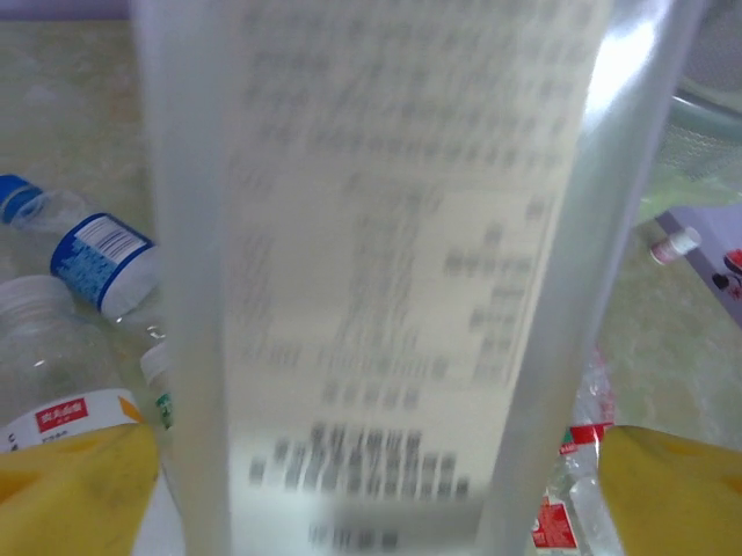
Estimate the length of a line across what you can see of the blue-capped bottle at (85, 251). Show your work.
Real size ≈ 5.1 cm
Opposite edges: (66, 283), (108, 214)
Size in pixels = √((108 − 66)² + (283 − 214)²) = 81 px
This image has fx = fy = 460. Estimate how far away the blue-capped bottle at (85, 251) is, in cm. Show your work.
Distance from the camera = focal length × real size ÷ size in pixels = 460 × 5.1 ÷ 81 = 29.0 cm
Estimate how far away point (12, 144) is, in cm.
34.7
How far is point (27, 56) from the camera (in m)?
0.386
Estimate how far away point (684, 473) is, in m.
0.069
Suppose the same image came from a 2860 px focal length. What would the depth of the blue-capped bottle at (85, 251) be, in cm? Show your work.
Distance from the camera = focal length × real size ÷ size in pixels = 2860 × 5.1 ÷ 81 = 180.1 cm
